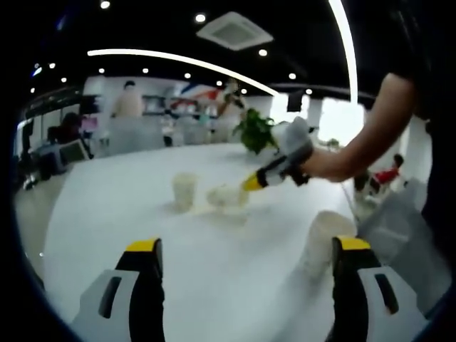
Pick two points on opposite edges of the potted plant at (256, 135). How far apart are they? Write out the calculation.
True span ≈ 22.2 cm
Edges: (248, 149), (267, 117)
Apparent span = √((267 − 248)² + (149 − 117)²) = 37 px
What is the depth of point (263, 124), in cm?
80.0
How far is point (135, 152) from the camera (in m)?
0.83
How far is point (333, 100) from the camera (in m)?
4.06
